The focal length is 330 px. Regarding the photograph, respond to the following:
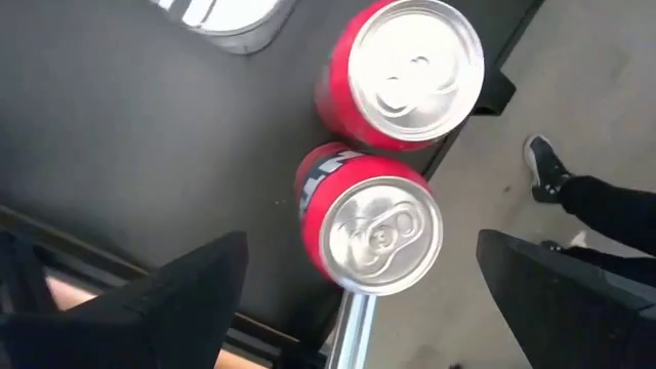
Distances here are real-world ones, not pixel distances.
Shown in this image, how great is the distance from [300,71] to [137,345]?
0.717 feet

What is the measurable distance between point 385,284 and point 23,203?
0.864 ft

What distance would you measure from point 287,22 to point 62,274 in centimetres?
24.2

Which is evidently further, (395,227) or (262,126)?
(262,126)

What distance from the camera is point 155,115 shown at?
0.238 metres

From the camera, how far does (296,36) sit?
241 mm

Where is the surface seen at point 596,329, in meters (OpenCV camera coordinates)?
(0.052, 0.028, 0.064)

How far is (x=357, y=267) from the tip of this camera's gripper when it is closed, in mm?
44

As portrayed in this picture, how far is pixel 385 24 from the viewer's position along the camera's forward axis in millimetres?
132

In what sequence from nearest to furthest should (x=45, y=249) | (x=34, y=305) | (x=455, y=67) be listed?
1. (x=455, y=67)
2. (x=34, y=305)
3. (x=45, y=249)

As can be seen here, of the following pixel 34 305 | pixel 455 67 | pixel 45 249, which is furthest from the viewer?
pixel 45 249

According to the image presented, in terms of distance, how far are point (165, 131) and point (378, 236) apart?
0.181m

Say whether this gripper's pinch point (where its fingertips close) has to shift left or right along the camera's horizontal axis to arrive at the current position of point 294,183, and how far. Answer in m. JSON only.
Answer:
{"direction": "left", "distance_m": 0.036}

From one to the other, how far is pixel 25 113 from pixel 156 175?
0.304ft

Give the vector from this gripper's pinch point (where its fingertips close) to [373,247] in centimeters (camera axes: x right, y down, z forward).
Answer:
(0.9, 0.8, 4.0)

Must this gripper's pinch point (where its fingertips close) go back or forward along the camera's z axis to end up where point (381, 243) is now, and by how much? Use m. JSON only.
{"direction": "forward", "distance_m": 0.040}

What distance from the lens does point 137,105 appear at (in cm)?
23.5

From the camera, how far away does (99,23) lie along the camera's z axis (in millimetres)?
221

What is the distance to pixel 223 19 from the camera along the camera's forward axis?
0.232 m

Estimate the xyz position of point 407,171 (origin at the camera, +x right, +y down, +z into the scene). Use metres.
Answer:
(0.035, -0.007, 0.150)

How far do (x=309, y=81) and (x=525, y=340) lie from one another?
8.41 inches

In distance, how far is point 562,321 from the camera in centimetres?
7.2

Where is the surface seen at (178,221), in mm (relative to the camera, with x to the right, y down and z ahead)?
(-118, 27, 257)

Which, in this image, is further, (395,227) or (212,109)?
(212,109)

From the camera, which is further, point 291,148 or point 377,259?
point 291,148

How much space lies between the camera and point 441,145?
0.917 feet

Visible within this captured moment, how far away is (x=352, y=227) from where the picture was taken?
0.478ft
